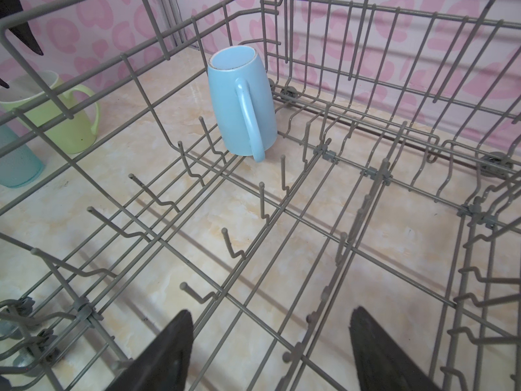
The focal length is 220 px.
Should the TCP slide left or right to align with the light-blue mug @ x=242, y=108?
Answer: left
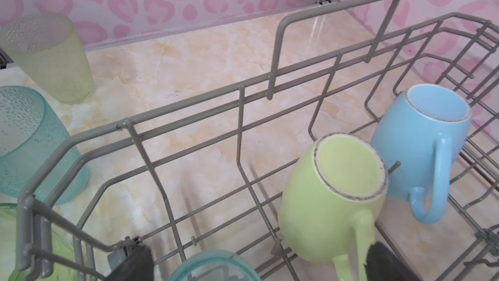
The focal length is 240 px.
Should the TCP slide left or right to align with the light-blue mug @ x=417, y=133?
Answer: right
